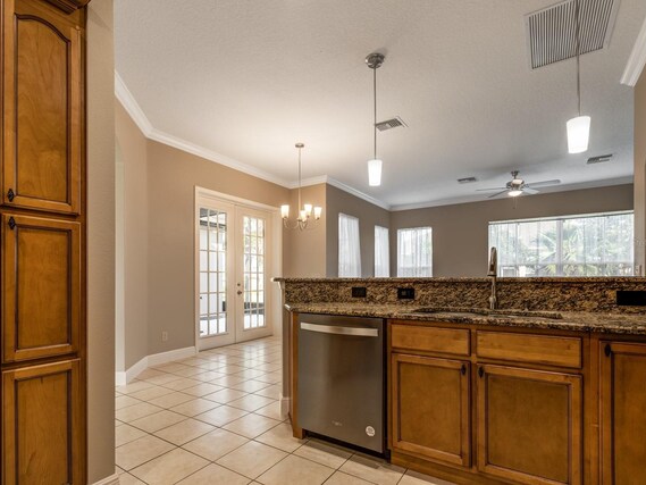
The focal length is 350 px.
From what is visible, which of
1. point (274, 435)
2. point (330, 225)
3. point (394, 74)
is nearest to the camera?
point (274, 435)

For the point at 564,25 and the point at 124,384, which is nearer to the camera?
the point at 564,25

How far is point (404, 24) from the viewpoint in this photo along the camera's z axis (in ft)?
8.28

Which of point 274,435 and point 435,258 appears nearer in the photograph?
point 274,435

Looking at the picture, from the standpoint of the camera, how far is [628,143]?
495 centimetres

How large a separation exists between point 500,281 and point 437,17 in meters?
1.83

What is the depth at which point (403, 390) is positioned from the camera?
6.73 feet

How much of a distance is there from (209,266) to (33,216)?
372 cm

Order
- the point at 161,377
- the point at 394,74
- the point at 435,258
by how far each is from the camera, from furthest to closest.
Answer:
the point at 435,258, the point at 161,377, the point at 394,74

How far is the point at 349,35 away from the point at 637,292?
245cm

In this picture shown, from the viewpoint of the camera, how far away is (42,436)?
1505 mm

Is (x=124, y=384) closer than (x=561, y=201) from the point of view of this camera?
Yes

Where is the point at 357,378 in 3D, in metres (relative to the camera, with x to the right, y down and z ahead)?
(0.21, 0.83, 2.16)

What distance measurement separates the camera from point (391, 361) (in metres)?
2.09

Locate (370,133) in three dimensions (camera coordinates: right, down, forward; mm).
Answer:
(599, -1380, 4504)

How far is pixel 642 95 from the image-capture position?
2939mm

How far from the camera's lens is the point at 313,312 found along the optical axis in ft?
7.59

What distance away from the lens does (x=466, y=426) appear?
6.17 ft

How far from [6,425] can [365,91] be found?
11.3 ft

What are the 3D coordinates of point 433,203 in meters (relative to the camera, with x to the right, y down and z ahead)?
(2.72, -0.96, 8.86)

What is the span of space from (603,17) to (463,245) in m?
6.35

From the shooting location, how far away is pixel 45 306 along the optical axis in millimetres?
1530

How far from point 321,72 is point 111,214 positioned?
7.00ft
